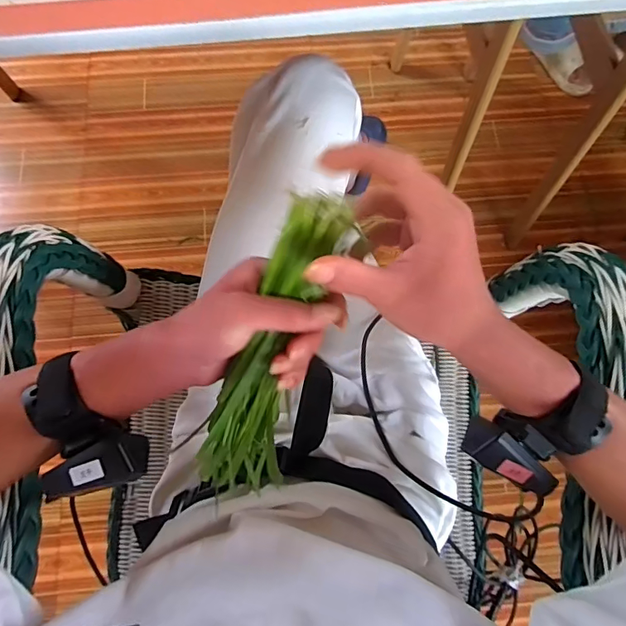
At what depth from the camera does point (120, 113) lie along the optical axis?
1.209 m

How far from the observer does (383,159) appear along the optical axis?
26.4cm

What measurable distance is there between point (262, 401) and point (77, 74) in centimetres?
125.5

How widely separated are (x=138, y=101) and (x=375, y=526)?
120.9cm

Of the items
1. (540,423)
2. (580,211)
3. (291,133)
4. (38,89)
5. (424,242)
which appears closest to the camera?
(424,242)

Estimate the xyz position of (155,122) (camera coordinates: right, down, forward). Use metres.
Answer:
(-0.405, -0.491, 1.210)

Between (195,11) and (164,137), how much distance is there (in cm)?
85.8

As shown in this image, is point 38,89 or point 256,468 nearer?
point 256,468

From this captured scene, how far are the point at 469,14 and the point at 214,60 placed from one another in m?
1.040

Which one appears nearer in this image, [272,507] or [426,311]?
[426,311]

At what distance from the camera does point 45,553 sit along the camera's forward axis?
0.891 meters

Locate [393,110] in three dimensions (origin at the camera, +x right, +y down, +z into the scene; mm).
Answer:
(214, -536, 1246)

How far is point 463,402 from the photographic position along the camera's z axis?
63.4 centimetres

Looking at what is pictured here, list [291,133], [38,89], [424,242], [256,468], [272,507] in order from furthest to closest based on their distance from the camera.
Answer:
[38,89]
[291,133]
[272,507]
[256,468]
[424,242]

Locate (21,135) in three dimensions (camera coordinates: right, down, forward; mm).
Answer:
(-726, -443, 1175)

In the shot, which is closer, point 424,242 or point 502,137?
point 424,242

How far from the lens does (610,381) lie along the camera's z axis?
38.6 centimetres

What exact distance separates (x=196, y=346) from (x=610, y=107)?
2.554ft

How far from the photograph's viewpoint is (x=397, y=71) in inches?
49.92

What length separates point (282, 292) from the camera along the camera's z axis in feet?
0.989

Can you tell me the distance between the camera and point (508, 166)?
1.207m

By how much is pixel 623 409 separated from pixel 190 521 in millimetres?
345

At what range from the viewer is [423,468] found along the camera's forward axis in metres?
0.470
